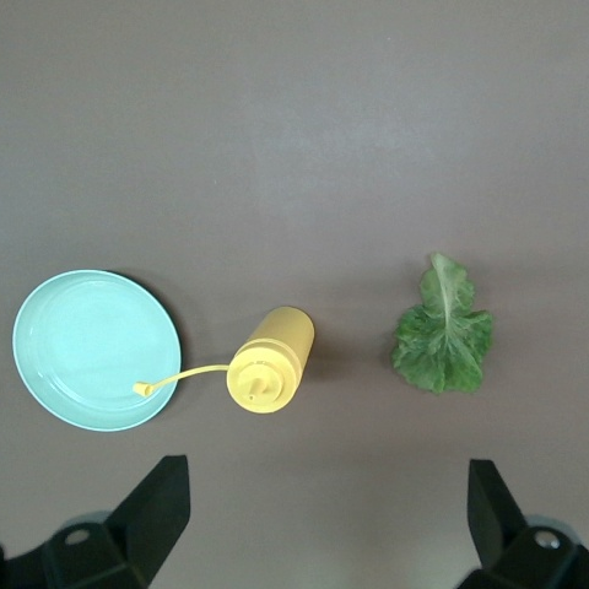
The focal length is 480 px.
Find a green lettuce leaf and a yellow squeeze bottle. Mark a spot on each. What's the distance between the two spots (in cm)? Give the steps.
Green lettuce leaf: at (442, 338), depth ≈ 55.4 cm
Yellow squeeze bottle: at (270, 363), depth ≈ 40.6 cm
Difference in the image plane ≈ 17.1 cm
Depth difference = 55.4 − 40.6 = 14.8 cm
Distance = √(difference in the image plane² + depth difference²) = √(17.1² + 14.8²) = 22.6 cm
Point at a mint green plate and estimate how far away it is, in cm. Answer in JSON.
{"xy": [93, 350], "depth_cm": 57.6}
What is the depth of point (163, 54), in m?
0.514
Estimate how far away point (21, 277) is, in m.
0.566
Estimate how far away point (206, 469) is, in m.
0.612
